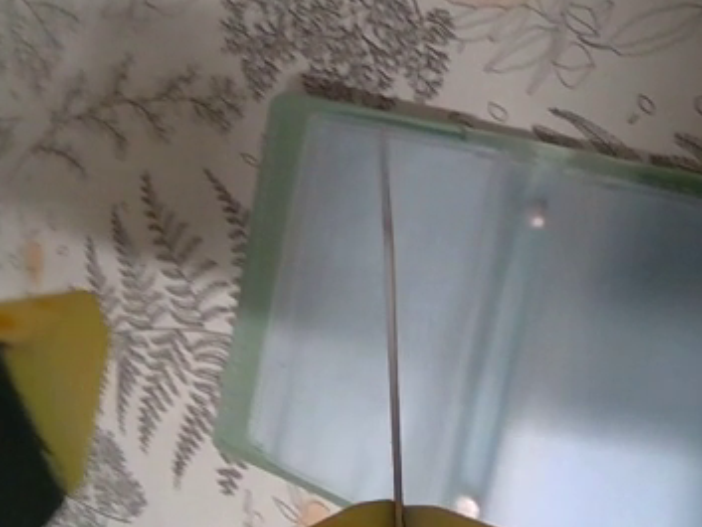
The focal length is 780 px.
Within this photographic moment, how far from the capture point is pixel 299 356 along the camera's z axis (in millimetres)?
221

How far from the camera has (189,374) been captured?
24.9cm

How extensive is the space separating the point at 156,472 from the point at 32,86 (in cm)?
15.0

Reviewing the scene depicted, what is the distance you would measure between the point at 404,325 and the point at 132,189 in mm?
115

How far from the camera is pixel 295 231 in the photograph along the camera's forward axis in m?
0.220

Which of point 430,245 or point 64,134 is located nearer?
point 430,245

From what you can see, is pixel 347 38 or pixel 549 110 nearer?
pixel 549 110

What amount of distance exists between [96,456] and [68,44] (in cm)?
14.7

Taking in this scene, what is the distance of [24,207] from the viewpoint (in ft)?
0.990

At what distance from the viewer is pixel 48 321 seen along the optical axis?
149mm

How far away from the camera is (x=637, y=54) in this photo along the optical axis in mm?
161

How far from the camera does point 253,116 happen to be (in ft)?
0.749

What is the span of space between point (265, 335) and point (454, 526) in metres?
0.150

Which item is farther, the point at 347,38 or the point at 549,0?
the point at 347,38

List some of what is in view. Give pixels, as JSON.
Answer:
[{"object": "thin dark credit card", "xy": [392, 325]}]

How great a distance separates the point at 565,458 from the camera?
0.174 metres

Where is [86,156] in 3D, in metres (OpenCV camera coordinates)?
(-0.093, -0.038, 0.277)

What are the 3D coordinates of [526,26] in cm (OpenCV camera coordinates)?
(4.0, -5.5, 17.6)
